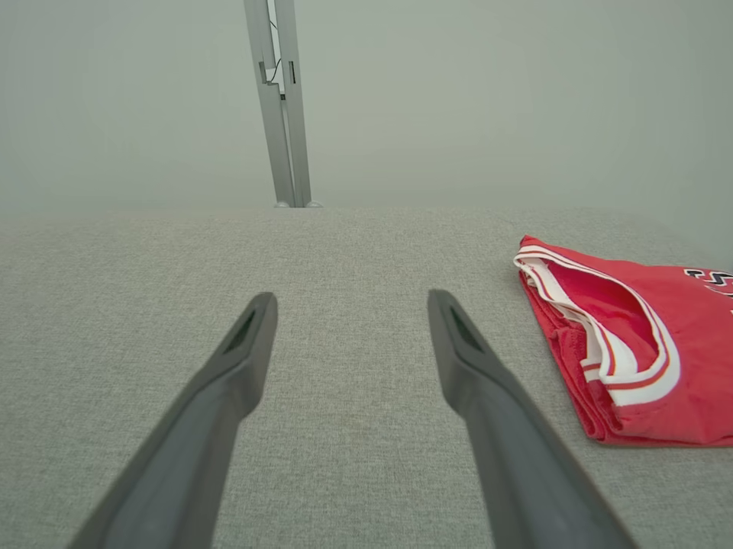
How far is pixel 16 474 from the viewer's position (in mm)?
198

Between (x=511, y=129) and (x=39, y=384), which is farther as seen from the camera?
(x=511, y=129)

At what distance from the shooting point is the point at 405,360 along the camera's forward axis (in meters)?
0.269

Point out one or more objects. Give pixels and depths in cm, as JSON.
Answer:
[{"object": "jersey", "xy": [674, 359], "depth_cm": 24.2}]

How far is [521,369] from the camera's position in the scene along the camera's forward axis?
0.267 m

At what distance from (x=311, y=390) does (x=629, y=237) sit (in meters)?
0.388

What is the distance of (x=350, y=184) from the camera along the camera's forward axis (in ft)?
2.496

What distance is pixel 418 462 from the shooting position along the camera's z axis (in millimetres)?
215

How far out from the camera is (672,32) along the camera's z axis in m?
0.597

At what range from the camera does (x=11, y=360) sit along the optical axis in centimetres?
26.0

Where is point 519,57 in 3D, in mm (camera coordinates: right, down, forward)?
(249, -354, 624)

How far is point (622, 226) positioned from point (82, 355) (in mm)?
554

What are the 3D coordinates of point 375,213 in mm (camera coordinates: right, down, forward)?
(10, -73, 462)

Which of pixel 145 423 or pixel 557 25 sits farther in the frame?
pixel 557 25

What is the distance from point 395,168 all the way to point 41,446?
66.5cm

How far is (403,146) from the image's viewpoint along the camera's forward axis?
713 millimetres

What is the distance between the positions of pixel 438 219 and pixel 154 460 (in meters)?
0.418

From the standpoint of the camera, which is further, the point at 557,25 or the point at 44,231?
the point at 557,25
